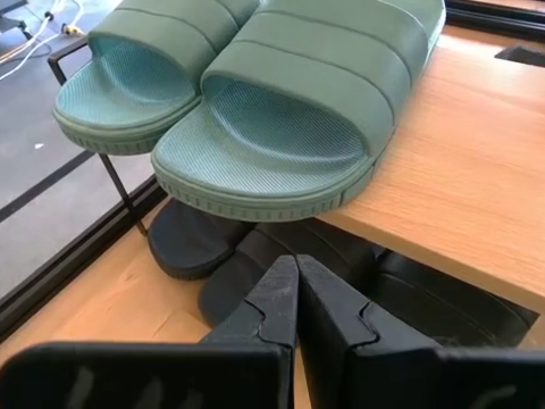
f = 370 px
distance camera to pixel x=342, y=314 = 0.07 meters
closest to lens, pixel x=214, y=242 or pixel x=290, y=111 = pixel x=290, y=111
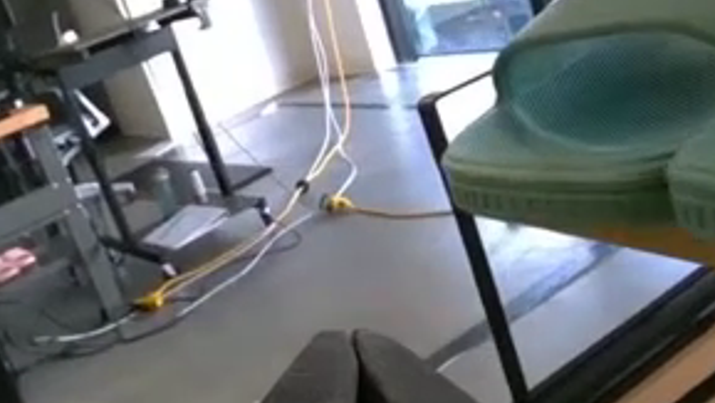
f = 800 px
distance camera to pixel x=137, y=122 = 3.90 meters
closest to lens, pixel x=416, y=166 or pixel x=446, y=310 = pixel x=446, y=310
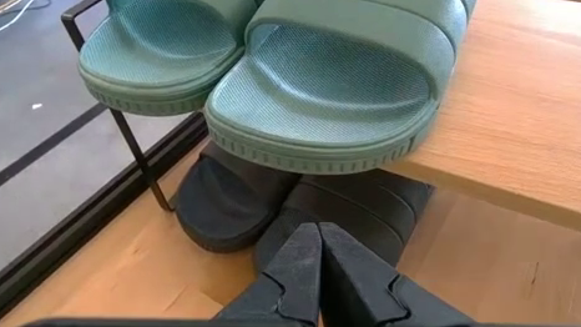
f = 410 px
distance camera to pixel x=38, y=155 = 1.50 meters
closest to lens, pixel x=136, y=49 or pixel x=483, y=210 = pixel x=136, y=49
